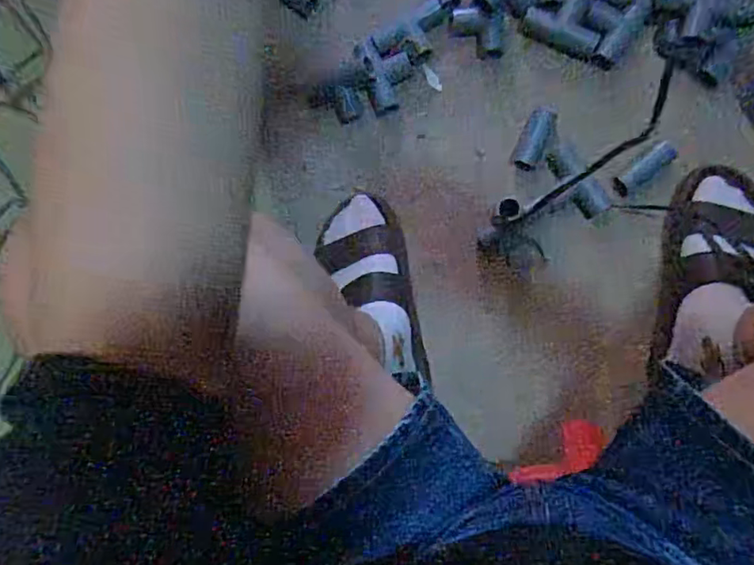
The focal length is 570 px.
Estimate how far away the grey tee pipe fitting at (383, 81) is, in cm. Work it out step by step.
Edge pixels: (371, 37), (395, 109)
Physical span ~ 9.3 cm
Apparent span = sqrt((395 - 371)**2 + (109 - 37)**2) = 76 px
Depth = focal length * physical span / apparent span = 570 * 9.3 / 76 = 69.8 cm
